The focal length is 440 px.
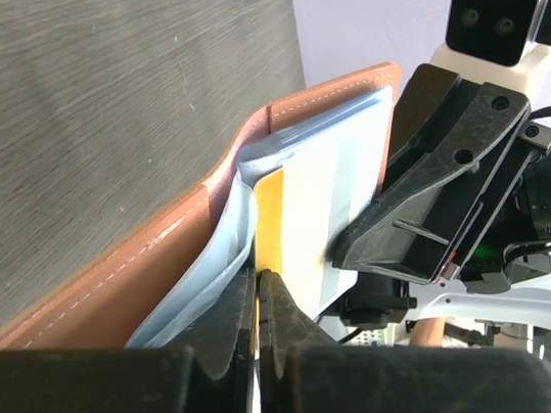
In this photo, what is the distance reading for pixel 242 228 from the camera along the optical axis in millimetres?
121

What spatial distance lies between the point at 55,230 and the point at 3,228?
0.096 feet

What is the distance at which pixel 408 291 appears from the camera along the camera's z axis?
0.50 m

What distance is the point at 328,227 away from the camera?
0.16m

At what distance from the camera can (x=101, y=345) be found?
0.306ft

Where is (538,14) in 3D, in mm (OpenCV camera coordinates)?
(125, -91, 214)

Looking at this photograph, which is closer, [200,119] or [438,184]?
[438,184]

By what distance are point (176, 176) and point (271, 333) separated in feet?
0.84

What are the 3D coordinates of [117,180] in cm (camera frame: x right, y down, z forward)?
(-9.5, -1.6, 26.3)

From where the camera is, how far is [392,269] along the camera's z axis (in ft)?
0.68

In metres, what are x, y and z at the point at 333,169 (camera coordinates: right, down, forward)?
(0.019, -0.012, 0.148)

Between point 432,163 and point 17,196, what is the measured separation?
18.8 centimetres

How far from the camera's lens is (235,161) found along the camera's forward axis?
11.8 centimetres

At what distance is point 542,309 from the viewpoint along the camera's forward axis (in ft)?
1.58

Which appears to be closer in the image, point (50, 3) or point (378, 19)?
point (50, 3)

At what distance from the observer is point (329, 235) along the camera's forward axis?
0.544 feet

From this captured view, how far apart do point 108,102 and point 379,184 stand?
0.17 m

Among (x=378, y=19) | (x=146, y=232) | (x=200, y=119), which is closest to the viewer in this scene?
(x=146, y=232)

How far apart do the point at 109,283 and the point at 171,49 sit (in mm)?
274

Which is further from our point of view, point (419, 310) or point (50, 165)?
point (419, 310)

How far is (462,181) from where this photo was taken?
0.706ft

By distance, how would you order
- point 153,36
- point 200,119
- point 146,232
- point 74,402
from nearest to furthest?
point 74,402 < point 146,232 < point 153,36 < point 200,119
